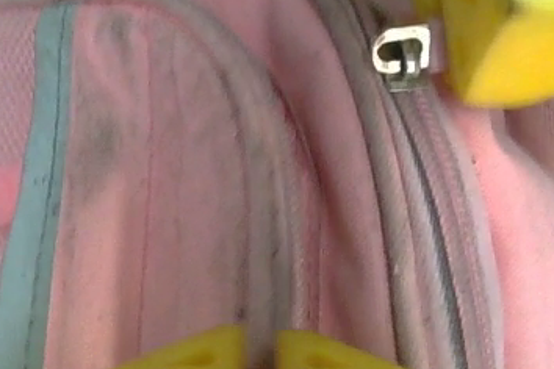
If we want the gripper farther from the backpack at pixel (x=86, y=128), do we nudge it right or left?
right

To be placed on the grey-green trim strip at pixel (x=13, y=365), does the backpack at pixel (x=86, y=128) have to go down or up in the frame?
down

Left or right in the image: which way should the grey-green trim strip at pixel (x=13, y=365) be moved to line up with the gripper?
right

